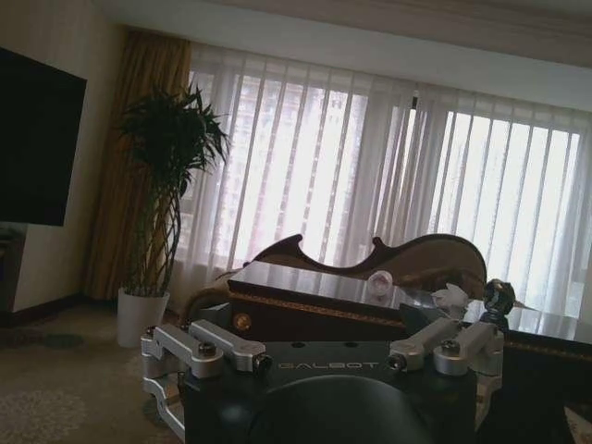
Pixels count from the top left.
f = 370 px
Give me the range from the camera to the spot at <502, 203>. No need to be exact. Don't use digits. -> Three hundred fifteen centimetres.
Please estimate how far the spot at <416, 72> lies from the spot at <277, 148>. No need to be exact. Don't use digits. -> One hundred twenty-five centimetres.
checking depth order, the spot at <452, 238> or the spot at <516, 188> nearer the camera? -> The spot at <452, 238>.
